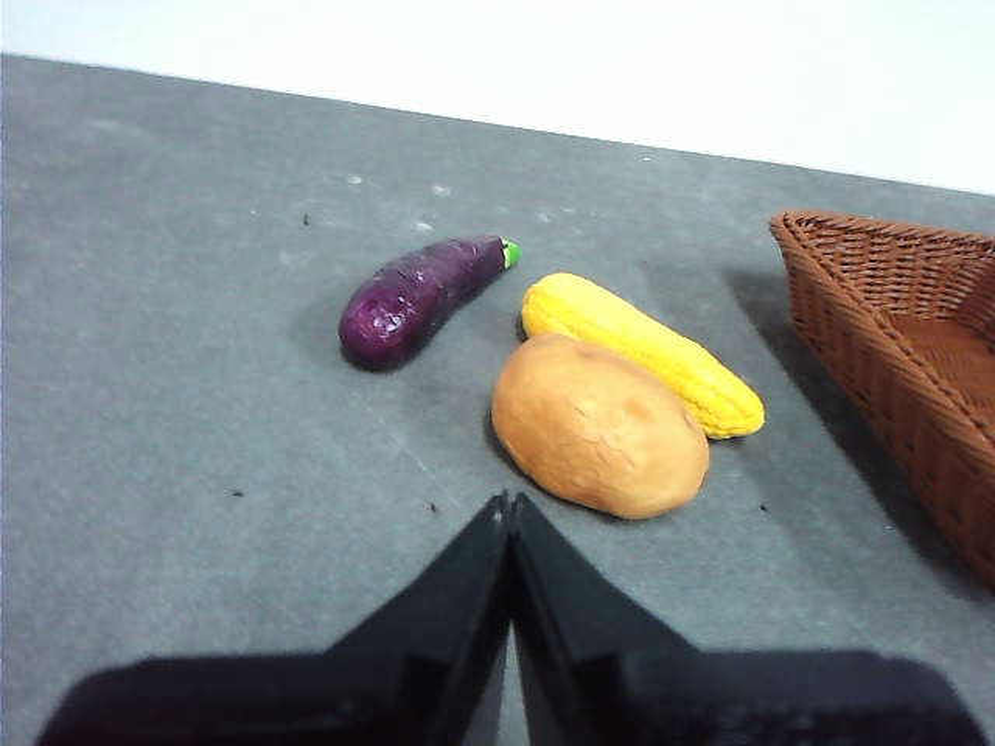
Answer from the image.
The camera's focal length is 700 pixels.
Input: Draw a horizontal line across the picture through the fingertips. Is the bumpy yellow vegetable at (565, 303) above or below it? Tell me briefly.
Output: The bumpy yellow vegetable at (565, 303) appears above the fingertips in the picture.
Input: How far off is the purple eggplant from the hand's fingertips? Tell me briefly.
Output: Looks like 8.3 inches.
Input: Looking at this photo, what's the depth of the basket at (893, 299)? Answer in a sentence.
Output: That's 19.0 inches.
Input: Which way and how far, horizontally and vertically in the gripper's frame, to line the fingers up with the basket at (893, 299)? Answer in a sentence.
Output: The gripper should go 10.3 inches right and 2.0 inches down.
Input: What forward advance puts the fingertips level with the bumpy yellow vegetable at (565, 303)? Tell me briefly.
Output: 9.1 inches.
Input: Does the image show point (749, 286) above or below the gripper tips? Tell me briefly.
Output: Point (749, 286) appears above the gripper tips in the image.
